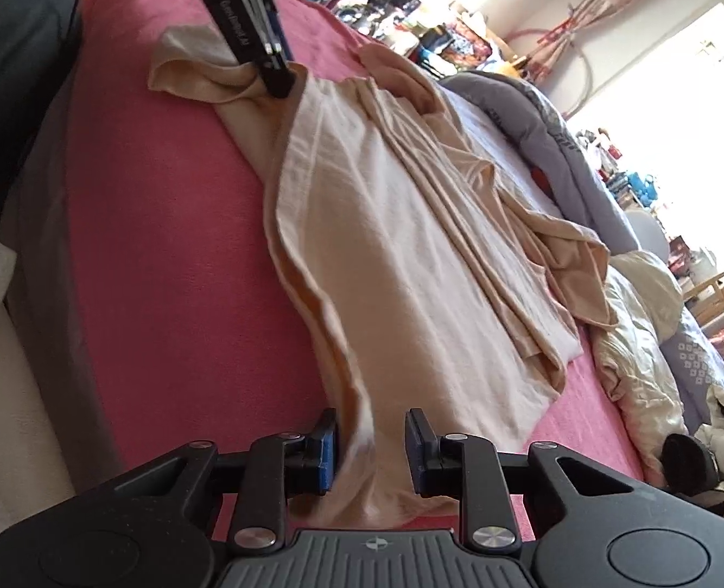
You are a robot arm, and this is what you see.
Of point 542,18 and point 372,4, the one sitting further away is point 542,18.
Looking through the camera, point 478,484 is about 0.07m away.
From the lens, point 598,87 is about 2.05m away.
Along the camera's viewing axis, point 686,189 is 2.31m out.
